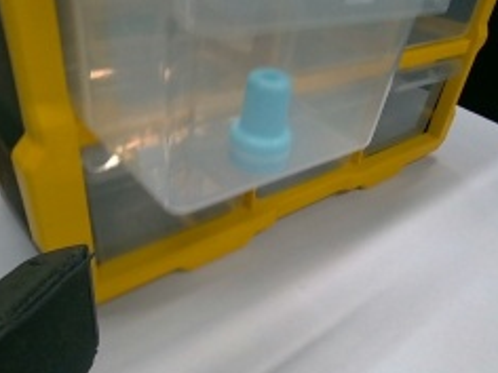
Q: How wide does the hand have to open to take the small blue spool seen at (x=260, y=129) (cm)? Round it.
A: 2
